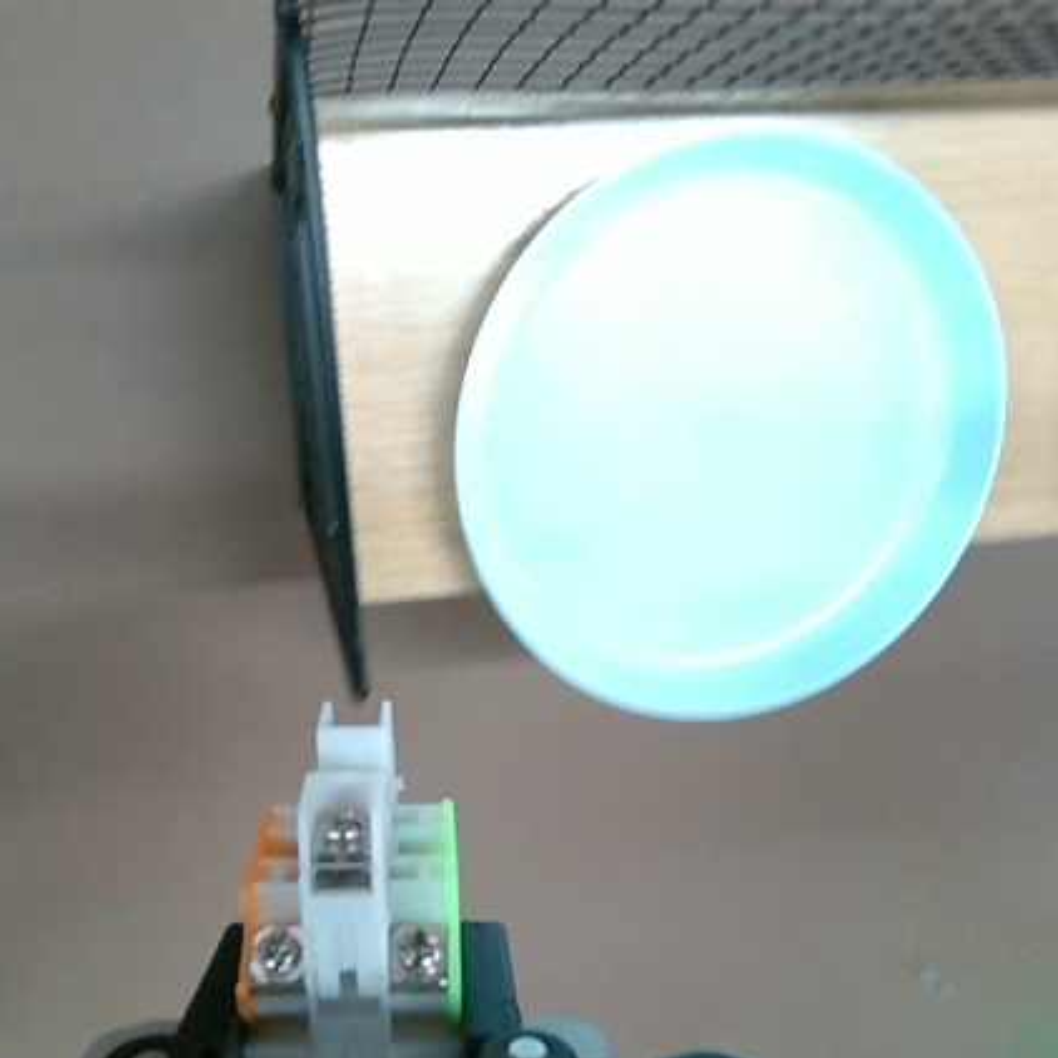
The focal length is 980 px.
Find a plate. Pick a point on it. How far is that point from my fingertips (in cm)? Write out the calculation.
Where the fingertips would meet: at (365, 980), depth ≈ 16.4 cm
Plate: at (733, 399), depth ≈ 31.6 cm
Forward = object depth - fingertip depth = 31.6 - 16.4 = 15.2 cm
Right of the fingertips ≈ 11.0 cm
Down from the fingertips ≈ -13.2 cm
Total distance = √(forward² + right² + down²) = √(15.2² + 11.0² + (-13.2)²) = 22.9 cm
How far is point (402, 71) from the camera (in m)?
0.28
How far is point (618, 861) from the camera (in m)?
0.56
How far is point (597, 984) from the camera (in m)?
0.59
